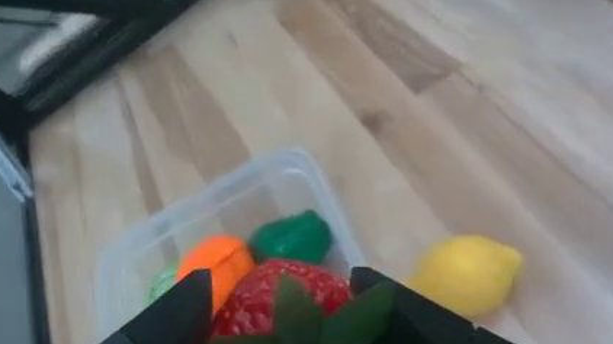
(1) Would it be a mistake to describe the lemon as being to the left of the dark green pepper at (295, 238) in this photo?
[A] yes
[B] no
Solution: A
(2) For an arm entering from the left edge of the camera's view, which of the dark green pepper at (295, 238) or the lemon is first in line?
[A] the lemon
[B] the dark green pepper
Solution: B
